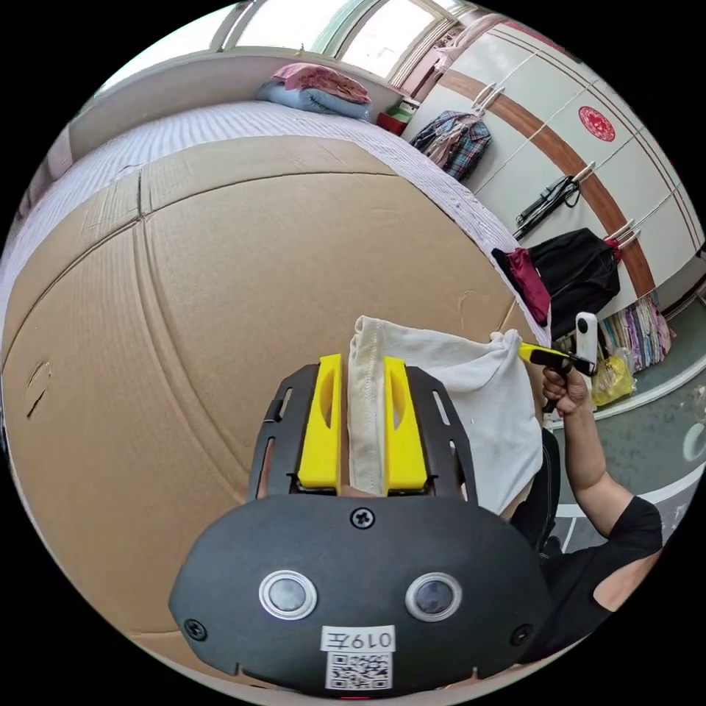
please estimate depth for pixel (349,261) 316 mm.
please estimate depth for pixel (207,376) 187 mm.
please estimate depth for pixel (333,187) 389 mm.
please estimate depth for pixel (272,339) 228 mm.
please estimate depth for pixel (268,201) 302 mm.
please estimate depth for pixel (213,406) 180 mm.
